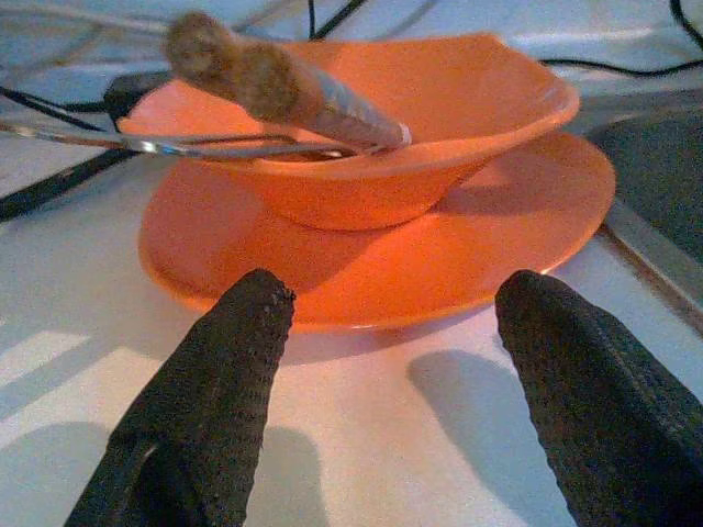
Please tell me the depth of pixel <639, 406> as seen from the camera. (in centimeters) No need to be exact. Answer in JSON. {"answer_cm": 6}
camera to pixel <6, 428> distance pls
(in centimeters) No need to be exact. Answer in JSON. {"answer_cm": 14}
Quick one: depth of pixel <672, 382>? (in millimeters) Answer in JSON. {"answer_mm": 64}
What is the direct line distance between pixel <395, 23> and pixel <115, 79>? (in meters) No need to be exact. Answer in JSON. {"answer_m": 0.23}
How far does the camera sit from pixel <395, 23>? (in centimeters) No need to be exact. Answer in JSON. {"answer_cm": 38}
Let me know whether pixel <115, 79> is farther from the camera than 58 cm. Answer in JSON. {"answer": false}
